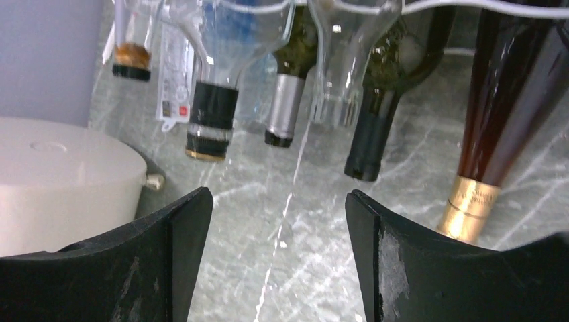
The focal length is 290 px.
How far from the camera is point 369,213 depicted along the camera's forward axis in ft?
0.348

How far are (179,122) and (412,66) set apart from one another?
34.3cm

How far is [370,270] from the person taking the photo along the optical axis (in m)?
0.106

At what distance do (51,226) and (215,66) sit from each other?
29.0 centimetres

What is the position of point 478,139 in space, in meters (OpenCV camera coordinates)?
(0.132, -0.014, 0.203)

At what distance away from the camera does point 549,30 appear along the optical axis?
171 mm

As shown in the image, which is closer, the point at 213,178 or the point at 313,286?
the point at 313,286

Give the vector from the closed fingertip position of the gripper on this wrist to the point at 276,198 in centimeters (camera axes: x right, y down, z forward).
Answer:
(-1.0, 2.8, 20.2)

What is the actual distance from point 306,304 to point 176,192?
0.843 feet

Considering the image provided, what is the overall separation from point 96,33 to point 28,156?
0.348m

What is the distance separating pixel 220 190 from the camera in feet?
1.316

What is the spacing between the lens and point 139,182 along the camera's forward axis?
1.413 ft

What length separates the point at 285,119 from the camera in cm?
28.1

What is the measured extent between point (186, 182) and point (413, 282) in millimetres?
414

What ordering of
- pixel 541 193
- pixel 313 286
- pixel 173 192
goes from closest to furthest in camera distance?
pixel 541 193, pixel 313 286, pixel 173 192

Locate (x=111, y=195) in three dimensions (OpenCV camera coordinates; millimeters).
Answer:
(-234, 47, 379)

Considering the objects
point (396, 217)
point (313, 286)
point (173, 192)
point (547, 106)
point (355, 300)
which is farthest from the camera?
point (173, 192)

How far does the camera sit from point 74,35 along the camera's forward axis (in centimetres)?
55.7

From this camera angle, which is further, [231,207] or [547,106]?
[231,207]

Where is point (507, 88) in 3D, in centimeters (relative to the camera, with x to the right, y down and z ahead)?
(14.2, -4.6, 18.7)

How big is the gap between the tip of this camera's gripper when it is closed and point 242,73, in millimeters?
94

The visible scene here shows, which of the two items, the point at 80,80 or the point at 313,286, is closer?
the point at 313,286

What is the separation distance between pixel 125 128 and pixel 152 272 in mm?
515

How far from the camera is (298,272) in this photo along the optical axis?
0.338 metres

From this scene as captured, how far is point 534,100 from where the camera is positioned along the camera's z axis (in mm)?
182

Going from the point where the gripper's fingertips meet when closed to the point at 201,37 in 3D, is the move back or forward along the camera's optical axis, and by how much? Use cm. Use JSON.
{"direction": "forward", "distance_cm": 2.9}

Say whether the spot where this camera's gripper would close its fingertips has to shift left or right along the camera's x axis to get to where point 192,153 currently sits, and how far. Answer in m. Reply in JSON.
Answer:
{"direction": "left", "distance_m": 0.060}
